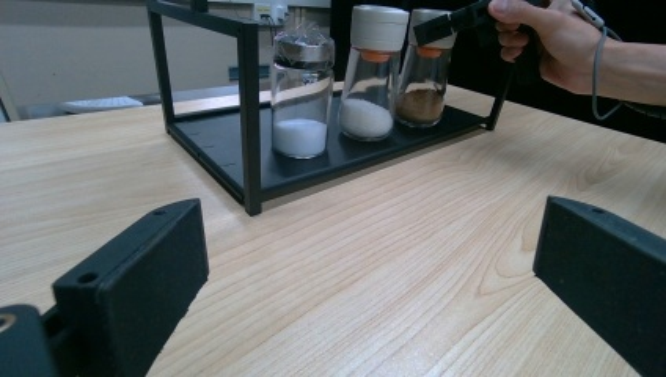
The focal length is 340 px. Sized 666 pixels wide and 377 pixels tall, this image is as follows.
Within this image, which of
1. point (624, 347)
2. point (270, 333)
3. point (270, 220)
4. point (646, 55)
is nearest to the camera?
point (624, 347)

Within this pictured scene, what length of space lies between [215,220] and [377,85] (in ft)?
0.719

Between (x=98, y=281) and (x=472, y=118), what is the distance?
1.774 ft

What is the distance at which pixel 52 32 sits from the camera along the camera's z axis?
1235mm

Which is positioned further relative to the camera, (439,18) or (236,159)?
(439,18)

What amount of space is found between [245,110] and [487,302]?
0.191m

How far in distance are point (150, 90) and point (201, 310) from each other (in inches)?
63.33

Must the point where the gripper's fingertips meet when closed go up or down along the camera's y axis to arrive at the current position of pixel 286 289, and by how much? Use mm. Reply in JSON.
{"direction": "down", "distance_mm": 52}

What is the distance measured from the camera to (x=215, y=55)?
1598mm

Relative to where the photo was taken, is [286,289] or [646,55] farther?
[646,55]

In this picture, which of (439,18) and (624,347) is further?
(439,18)

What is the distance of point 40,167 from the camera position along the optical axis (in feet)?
0.988

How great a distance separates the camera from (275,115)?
1.067ft

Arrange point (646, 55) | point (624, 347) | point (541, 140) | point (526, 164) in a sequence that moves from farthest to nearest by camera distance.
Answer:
point (541, 140)
point (526, 164)
point (646, 55)
point (624, 347)

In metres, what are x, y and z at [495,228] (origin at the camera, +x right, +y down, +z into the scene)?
(0.134, 0.032, 0.280)

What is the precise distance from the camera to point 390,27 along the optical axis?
1.069 feet

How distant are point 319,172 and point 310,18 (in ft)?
5.904

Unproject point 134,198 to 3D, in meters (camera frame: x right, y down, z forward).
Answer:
(-0.158, 0.008, 0.270)

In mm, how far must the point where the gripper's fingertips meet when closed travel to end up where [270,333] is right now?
98

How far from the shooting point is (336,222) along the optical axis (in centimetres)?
26.7

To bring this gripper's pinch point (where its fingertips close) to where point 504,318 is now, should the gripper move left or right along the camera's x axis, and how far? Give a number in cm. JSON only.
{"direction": "right", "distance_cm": 9.0}

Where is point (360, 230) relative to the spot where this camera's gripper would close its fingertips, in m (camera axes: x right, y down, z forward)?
(0.011, 0.024, 0.146)

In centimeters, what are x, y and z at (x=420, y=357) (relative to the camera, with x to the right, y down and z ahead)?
(4.3, 8.4, 16.9)

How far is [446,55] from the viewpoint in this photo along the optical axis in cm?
41.1

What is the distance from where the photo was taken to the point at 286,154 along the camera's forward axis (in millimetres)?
338

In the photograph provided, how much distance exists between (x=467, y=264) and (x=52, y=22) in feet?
5.322

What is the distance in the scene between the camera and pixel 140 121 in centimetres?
42.0
